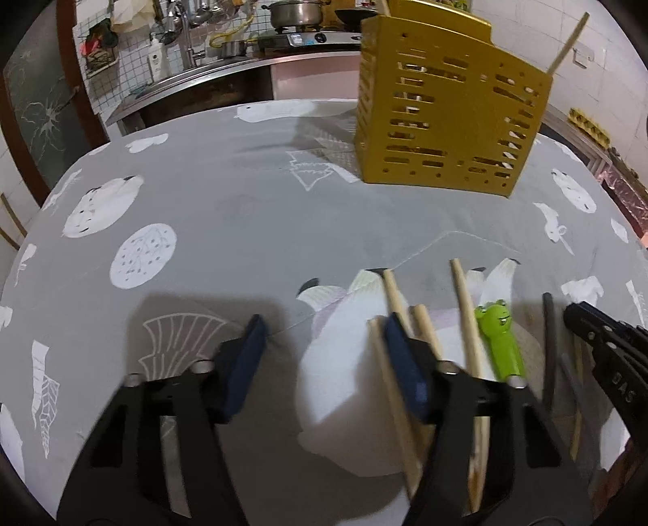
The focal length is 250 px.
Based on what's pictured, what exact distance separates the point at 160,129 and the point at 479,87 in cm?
40.2

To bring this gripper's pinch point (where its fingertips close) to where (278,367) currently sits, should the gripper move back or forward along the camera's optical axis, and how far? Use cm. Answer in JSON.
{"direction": "back", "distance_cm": 2.4}

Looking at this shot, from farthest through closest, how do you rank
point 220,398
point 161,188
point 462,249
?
point 161,188, point 462,249, point 220,398

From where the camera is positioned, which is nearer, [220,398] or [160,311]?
[220,398]

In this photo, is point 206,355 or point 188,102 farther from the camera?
point 188,102

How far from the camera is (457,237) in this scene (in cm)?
15.4

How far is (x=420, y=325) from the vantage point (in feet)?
0.386

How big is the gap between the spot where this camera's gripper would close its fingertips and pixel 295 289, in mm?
23

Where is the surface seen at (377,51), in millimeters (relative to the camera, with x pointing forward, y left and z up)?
(110, -33, 124)

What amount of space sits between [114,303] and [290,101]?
306 millimetres

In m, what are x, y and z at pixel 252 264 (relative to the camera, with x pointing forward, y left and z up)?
(0.142, 0.042, -0.004)

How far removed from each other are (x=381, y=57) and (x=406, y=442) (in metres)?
0.204

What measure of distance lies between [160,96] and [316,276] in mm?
843

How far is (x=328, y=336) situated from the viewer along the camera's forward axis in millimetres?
117

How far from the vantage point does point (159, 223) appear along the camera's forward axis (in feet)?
0.533

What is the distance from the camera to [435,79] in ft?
0.391

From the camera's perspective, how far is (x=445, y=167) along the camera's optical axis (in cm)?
17.4

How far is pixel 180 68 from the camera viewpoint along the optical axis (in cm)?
84.1

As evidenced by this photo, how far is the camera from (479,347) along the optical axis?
0.106m

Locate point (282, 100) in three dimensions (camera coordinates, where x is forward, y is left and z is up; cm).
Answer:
(28.9, 5.5, 21.4)

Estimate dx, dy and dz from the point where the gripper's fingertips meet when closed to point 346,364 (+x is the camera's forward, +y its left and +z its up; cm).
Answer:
(-2.2, -1.1, -1.4)

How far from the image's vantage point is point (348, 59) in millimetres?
856

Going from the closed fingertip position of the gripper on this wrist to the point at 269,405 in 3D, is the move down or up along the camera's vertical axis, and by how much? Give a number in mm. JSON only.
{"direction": "down", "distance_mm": 31}

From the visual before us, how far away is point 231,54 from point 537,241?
1.381 m

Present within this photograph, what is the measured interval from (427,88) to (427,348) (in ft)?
0.501

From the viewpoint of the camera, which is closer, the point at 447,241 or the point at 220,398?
the point at 220,398

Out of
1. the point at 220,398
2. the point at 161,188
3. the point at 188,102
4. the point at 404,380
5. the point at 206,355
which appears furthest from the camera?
the point at 188,102
